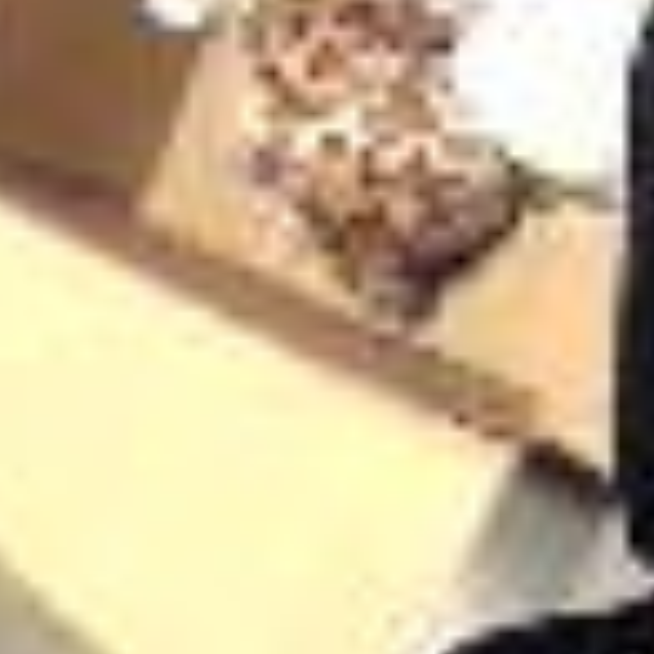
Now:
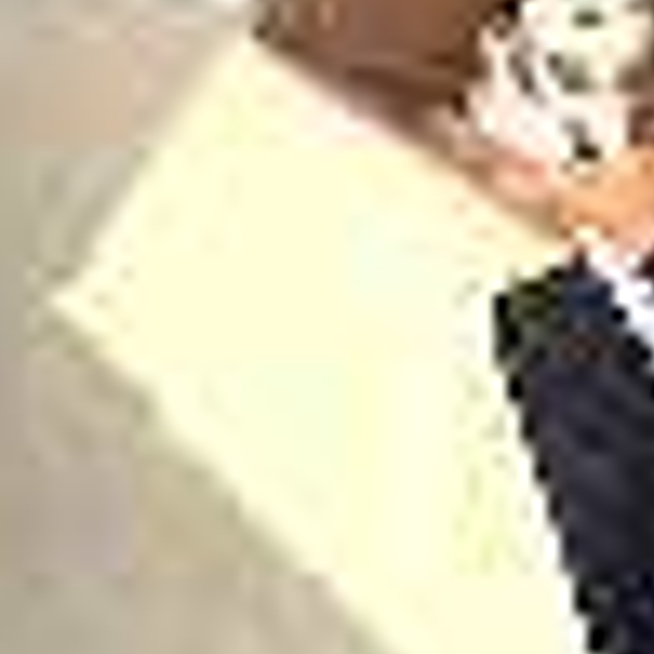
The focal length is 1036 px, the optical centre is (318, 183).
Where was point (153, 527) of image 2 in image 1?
[31, 646]
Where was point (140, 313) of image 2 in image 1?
out of view
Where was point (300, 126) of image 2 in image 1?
out of view
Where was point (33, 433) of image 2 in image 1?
out of view
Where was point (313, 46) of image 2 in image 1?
out of view
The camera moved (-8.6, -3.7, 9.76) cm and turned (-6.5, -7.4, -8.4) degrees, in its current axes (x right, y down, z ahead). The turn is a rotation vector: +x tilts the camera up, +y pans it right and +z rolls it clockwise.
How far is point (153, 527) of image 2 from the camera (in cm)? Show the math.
Match in image 1: (31, 646)
Lens distortion: too large to triangulate
Estimated depth ≈ 155.9 cm
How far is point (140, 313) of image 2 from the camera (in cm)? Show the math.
Match in image 1: out of view, so can't triangulate
Estimated depth ≈ 30.9 cm
